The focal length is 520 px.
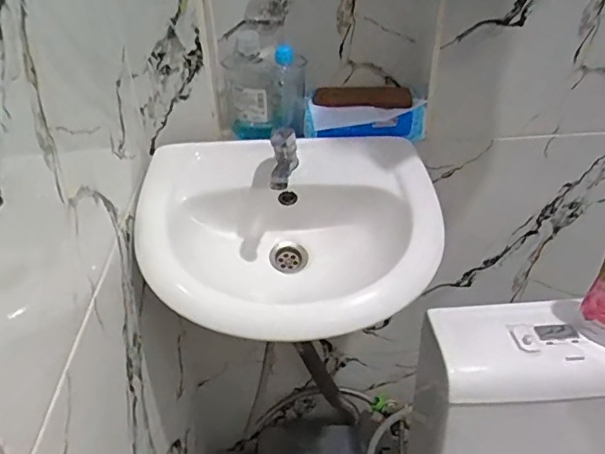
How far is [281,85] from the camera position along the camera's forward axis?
81.3cm

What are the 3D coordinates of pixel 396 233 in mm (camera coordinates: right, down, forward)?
(141, 10, 794)

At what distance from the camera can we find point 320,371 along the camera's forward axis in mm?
1145

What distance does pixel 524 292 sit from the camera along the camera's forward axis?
41.78 inches

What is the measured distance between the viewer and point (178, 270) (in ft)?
2.221

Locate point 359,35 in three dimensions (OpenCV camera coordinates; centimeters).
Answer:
(9.1, -30.6, 83.8)

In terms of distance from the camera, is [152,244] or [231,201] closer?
[152,244]

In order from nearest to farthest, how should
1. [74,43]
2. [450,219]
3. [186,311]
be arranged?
[186,311], [74,43], [450,219]

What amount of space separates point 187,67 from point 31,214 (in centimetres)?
32.2

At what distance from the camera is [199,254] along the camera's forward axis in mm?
719

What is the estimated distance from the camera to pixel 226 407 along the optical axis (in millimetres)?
1195

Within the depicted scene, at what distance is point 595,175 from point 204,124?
65.8 centimetres

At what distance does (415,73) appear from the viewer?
0.829m

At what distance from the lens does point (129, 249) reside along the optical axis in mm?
706

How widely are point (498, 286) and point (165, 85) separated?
0.731 m

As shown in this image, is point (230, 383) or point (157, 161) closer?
point (157, 161)

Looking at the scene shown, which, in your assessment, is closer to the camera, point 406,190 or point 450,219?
point 406,190

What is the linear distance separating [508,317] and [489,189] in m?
0.222

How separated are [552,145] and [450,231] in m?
0.223

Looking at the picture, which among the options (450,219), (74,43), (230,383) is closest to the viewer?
(74,43)

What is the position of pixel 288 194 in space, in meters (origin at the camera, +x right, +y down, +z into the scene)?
(-0.022, -0.049, 0.785)

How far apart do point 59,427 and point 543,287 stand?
0.902 metres

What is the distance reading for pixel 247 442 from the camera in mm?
1235
